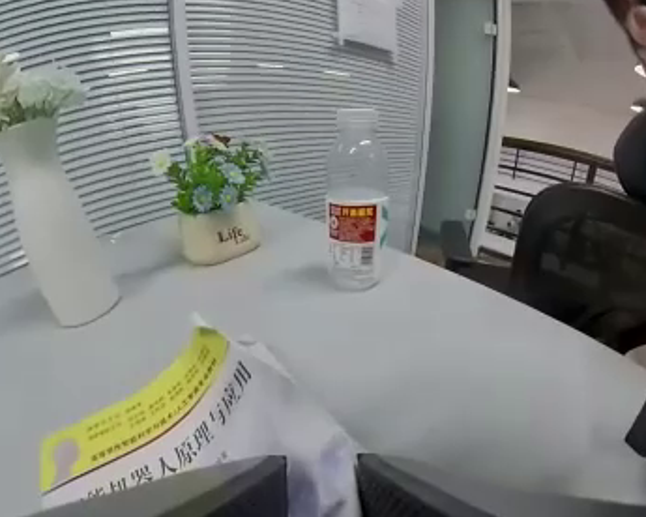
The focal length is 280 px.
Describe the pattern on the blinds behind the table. The blinds have narrow horizontal stripes made by their slats.
What distance separates the spot at pixel (94, 139) from the camera? 600mm
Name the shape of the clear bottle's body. Roughly cylindrical
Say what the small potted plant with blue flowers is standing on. The small potted plant is standing on the white table.
From where this photo was taken, how far away is the book at (161, 413)? 159mm
